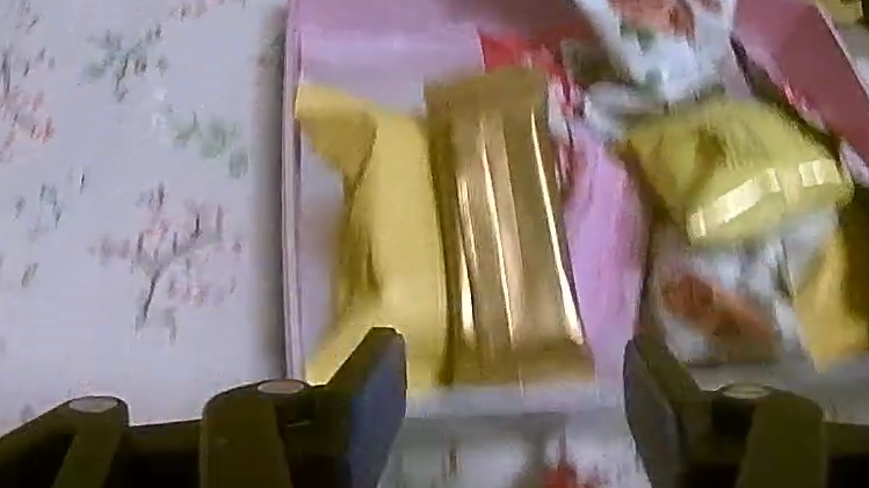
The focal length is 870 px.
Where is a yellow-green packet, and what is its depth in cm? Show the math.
Pixel: (744, 161)
Edge pixels: (707, 100), (770, 238)
Span in pixels = sqrt((770 - 707)^2 + (238 - 100)^2) = 152 px
Actual span ≈ 5.2 cm
Distance = focal length * actual span / span in pixels = 870 * 5.2 / 152 = 29.8 cm
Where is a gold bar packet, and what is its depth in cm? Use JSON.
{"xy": [500, 225], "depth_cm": 25.5}
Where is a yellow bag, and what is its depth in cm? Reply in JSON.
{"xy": [373, 219], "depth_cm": 26.1}
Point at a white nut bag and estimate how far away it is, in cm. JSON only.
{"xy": [663, 28], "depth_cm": 31.9}
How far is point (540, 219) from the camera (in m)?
0.257
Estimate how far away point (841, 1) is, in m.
1.010
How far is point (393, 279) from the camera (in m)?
0.251
